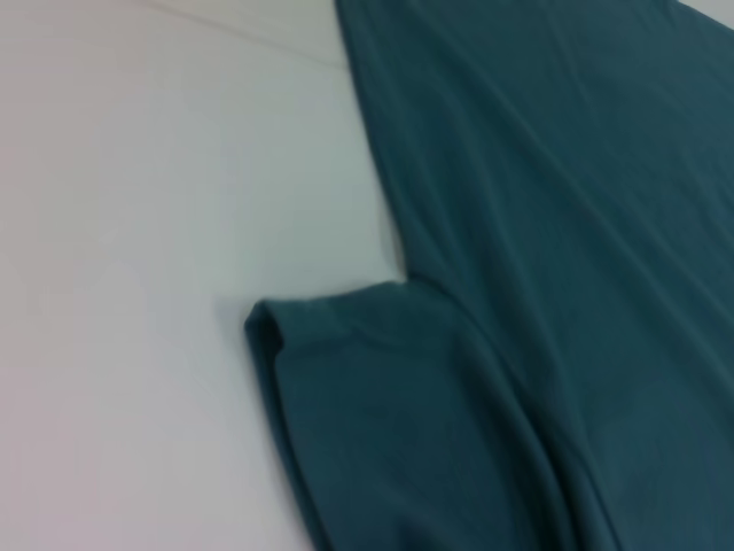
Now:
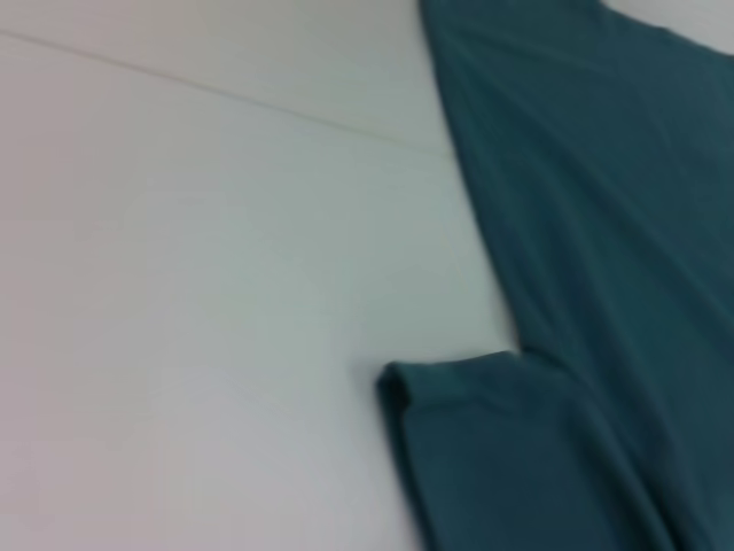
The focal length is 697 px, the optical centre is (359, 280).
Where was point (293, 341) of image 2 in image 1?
[146, 282]
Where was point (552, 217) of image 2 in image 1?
[444, 136]
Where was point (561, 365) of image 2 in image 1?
[448, 295]
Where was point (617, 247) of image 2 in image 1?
[510, 168]
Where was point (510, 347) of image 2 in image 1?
[396, 275]
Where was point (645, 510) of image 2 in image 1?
[527, 441]
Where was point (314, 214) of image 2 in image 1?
[176, 134]
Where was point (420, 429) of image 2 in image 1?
[293, 373]
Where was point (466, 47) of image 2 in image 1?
out of view
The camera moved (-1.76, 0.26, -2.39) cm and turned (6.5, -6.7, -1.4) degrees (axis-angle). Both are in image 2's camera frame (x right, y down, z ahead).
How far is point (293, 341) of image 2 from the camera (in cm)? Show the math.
In image 1: (146, 282)
Lens distortion: small
Corrected for the turn = (146, 282) rotated by (-6.5, 6.7, 1.4) degrees = (231, 356)
Shift in x = 231 - 293 = -62 px
Pixels from centre = 231 - 359 = -128 px
Depth = (focal length * move right - pixels from centre * move ahead) / shift = (697 * (-1.76) - (-128) * (-2.39)) / (-62) = (-1226.72 - 305.92) / (-62) = -1532.64 / (-62) = 24.7 cm
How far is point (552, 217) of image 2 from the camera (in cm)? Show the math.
In image 1: (444, 136)
Lens distortion: small
Corrected for the turn = (444, 136) rotated by (-6.5, 6.7, 1.4) degrees = (529, 218)
Shift in x = 529 - 552 = -23 px
Pixels from centre = 529 - 359 = 170 px
Depth = (focal length * move right - pixels from centre * move ahead) / shift = (697 * (-1.76) - 170 * (-2.39)) / (-23) = (-1226.72 - (-406.3)) / (-23) = -820.42 / (-23) = 35.7 cm
